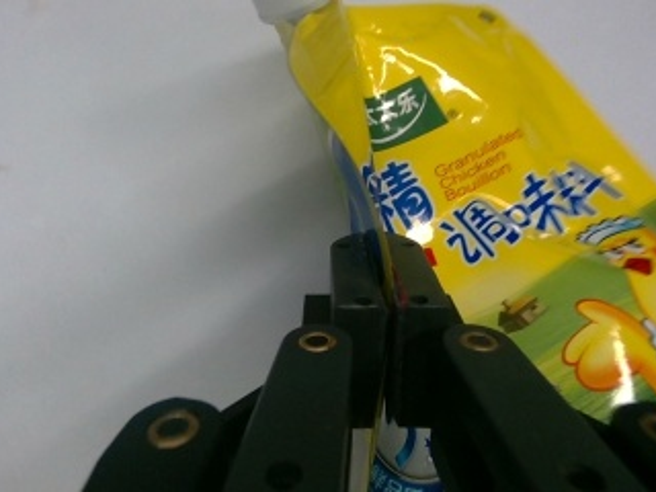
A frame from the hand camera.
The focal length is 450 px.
- From this vantage point, how far off is the spot at pixel <267, 234>?
A) 4.9 in B) 3.2 in
- A
- Check the photo: how much farther is the spot at pixel <609, 78> than the yellow pouch near <478, 130>?
A) 0.9 in B) 1.5 in
- A
- Where along the depth axis is the spot at pixel <162, 62>, counting from the camera?
A) 2.9 in B) 5.8 in
- B
